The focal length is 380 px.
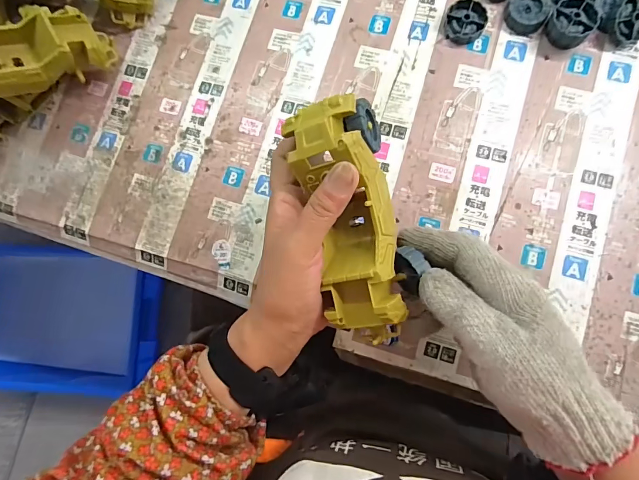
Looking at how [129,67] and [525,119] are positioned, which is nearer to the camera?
[525,119]

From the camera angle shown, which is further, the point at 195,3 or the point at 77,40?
the point at 195,3

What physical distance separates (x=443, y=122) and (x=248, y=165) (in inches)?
7.76

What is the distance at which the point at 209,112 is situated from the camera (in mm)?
406

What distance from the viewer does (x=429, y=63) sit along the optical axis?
14.79 inches

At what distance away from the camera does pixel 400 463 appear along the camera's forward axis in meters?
0.30

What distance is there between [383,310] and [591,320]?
0.21 m

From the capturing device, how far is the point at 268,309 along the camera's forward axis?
25.7 centimetres

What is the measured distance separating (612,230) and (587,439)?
0.20 metres

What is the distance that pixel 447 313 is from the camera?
0.793 feet

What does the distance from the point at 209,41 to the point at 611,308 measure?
47.6 cm

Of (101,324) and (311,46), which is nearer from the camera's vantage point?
(311,46)

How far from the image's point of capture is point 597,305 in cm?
32.7

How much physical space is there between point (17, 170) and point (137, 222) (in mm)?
168

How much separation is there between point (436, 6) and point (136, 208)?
37.0 cm

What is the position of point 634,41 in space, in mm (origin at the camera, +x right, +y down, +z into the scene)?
(293, -184, 353)

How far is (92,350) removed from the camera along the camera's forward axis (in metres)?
1.24

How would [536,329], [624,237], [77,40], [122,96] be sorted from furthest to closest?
[122,96], [77,40], [624,237], [536,329]

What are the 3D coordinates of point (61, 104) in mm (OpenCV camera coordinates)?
(-297, -155, 443)

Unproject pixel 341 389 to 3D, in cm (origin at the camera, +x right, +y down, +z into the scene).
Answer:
(2.4, 16.1, 40.2)

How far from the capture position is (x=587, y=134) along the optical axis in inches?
13.82

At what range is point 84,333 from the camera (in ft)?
4.01

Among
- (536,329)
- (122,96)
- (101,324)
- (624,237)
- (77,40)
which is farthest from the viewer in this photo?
(101,324)
